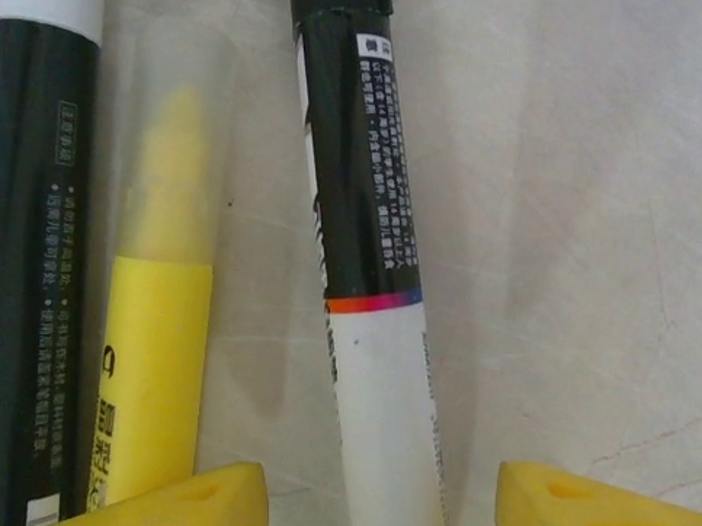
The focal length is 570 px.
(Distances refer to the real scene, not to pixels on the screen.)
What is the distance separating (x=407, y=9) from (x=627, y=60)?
41 millimetres

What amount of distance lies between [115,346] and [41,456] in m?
0.020

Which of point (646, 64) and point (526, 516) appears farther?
point (646, 64)

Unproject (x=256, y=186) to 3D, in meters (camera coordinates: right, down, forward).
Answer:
(-0.016, -0.013, 0.098)

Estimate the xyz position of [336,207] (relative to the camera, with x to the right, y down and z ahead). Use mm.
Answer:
(-2, -8, 85)

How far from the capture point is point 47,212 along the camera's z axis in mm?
84

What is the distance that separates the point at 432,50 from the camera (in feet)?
0.326

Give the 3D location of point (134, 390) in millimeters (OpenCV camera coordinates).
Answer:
(-32, 19, 86)

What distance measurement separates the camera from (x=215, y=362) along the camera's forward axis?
9.8 cm

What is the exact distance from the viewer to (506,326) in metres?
0.100

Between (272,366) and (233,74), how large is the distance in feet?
0.164

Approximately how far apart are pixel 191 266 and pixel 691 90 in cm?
9.4

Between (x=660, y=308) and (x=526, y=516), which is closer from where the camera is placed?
(x=526, y=516)

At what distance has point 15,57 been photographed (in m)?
0.082

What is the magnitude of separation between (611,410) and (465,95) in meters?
0.063

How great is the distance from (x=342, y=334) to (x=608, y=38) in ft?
0.234

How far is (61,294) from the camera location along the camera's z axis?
0.280ft

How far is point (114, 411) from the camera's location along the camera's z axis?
3.39 inches

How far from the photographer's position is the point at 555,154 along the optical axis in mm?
101

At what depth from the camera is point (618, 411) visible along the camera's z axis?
10.2cm
